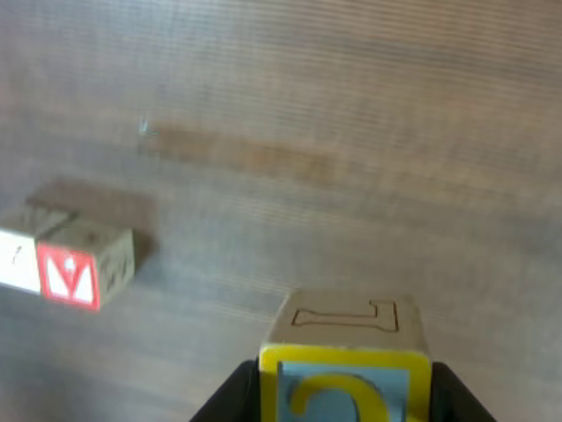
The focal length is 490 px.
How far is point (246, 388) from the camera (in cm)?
7.9
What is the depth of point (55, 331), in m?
0.27
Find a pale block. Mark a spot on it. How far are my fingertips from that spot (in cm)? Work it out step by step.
Where the fingertips would meet: at (344, 384), depth ≈ 9.5 cm
Pale block: at (345, 366), depth ≈ 8.1 cm
Forward = object depth − fingertip depth = 8.1 − 9.5 = -1.4 cm
Right of the fingertips ≈ 0.0 cm
Down from the fingertips ≈ -0.8 cm
Total distance = √(forward² + right² + down²) = √((-1.4)² + 0.0² + (-0.8)²) = 1.6 cm
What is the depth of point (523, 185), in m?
0.20
